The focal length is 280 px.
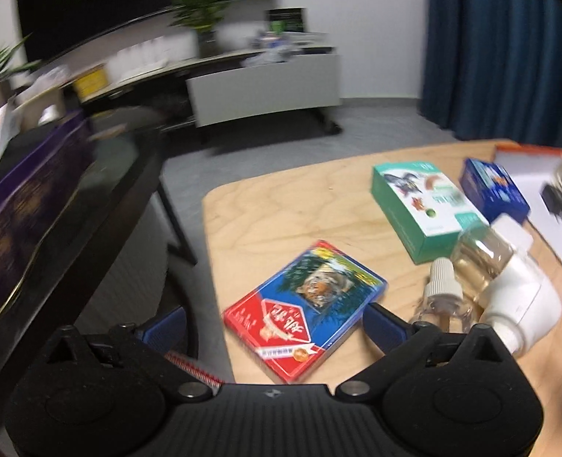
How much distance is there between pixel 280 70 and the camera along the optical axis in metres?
0.967

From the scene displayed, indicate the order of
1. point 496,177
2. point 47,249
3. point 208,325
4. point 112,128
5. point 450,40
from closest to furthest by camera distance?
point 47,249, point 496,177, point 112,128, point 208,325, point 450,40

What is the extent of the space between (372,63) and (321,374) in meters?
1.805

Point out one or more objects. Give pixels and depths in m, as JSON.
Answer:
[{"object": "red card box", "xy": [305, 317], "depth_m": 0.151}]

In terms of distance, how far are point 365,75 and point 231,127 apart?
90.5 cm

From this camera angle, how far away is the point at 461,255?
16.2 cm

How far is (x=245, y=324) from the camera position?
151 millimetres

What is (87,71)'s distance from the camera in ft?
3.072

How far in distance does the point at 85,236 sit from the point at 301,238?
171 millimetres

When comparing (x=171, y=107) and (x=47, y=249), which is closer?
(x=47, y=249)

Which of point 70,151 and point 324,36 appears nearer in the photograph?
point 70,151

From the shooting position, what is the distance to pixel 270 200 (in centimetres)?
27.0

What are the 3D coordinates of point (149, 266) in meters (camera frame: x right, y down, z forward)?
(-0.184, 0.052, 0.352)

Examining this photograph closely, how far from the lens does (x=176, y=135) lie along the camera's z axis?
1446mm

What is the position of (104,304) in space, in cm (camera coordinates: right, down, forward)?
(-19.0, 7.9, 24.5)

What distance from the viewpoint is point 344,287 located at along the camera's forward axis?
0.165 m

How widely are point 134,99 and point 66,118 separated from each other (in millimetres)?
995

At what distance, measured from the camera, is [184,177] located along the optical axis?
110.7 cm
